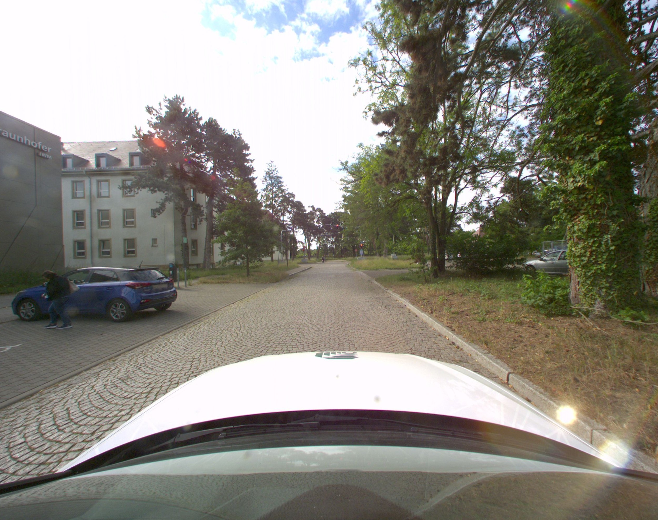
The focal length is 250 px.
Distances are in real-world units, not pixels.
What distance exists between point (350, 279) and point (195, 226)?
27036 millimetres

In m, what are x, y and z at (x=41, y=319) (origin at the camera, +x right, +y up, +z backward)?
(-8.03, -1.65, -7.24)

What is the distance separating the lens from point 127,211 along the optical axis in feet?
102

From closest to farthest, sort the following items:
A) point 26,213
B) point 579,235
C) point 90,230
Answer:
point 579,235 → point 26,213 → point 90,230

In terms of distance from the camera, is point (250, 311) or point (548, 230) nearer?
point (548, 230)

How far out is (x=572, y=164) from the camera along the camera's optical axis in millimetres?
4034

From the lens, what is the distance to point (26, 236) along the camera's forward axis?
51.5 feet

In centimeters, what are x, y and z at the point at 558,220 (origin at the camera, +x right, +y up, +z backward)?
(398, 68, -434)

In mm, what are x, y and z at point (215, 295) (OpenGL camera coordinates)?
(-5188, -1573, -11655)

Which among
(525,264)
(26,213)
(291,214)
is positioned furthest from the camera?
(291,214)

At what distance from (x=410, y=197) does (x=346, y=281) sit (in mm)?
6011

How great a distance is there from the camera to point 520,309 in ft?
16.2

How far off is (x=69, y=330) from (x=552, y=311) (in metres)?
10.4

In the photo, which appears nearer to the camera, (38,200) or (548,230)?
(548,230)

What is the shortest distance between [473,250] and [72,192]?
41.7 meters

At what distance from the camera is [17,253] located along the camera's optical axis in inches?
604

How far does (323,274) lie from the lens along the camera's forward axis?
2120cm

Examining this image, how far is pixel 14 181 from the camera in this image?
49.9 feet

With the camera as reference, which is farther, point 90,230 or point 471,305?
point 90,230

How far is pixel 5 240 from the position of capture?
14.8 m

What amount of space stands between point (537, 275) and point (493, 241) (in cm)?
862

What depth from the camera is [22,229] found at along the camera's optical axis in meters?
15.6

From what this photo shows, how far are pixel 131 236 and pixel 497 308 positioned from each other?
119 feet
